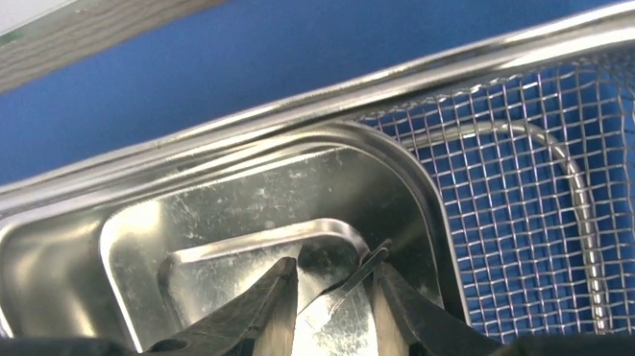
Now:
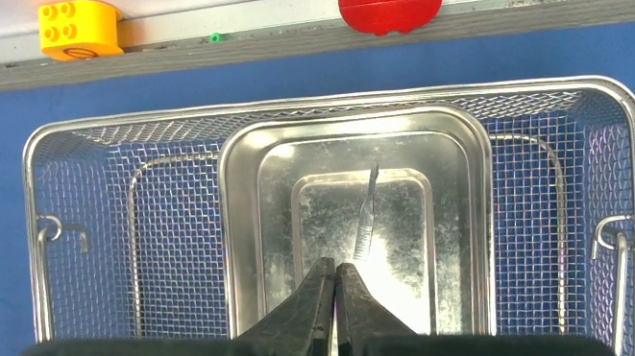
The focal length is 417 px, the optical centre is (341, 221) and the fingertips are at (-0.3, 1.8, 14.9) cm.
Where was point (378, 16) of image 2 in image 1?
out of view
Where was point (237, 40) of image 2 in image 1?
[3, 49]
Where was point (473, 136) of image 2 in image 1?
[404, 159]
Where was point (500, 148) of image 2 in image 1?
[457, 157]
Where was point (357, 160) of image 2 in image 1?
[238, 216]
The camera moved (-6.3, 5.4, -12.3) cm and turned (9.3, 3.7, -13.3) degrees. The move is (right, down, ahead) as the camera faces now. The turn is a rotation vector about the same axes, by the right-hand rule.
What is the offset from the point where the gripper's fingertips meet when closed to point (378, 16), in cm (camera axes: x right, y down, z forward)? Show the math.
In image 1: out of view, so can't triangulate
Depth ≈ 26.1 cm
Right of the camera = (x - centre x) · depth / focal length = (378 - 341) · 26.1 / 417 = 2.3 cm
Down from the camera = (y - centre y) · depth / focal length = (16 - 221) · 26.1 / 417 = -12.8 cm
From the fingertips = (right, down, depth) - fingertips = (2.3, -12.8, 26.1) - (-0.3, 1.8, 14.9) = (2.6, -14.6, 11.2) cm
Would closing now pinch that exact spot? no
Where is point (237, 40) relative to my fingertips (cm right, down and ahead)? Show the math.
In image 1: (3, 49)
Lens distortion: small
With the camera's turn undone = (3, 49) rotated by (-9.3, -3.7, 13.3) degrees = (22, 43)
Disparity in x = 22 - 237 = -215 px
Pixels from centre = 22 - 341 = -319 px
Depth = (focal length · move right - pixels from centre · move ahead) / disparity = (417 · (-6.3) - (-319) · (-12.3)) / (-215) = (-2627.1 - 3923.7) / (-215) = -6550.8 / (-215) = 30.5 cm
Right of the camera = (x - centre x) · depth / focal length = (237 - 341) · 30.5 / 417 = -7.6 cm
Down from the camera = (y - centre y) · depth / focal length = (40 - 221) · 30.5 / 417 = -13.2 cm
From the fingertips = (right, down, depth) - fingertips = (-7.6, -13.2, 30.5) - (-0.3, 1.8, 14.9) = (-7.3, -15.0, 15.6) cm
Would closing now pinch that exact spot? no
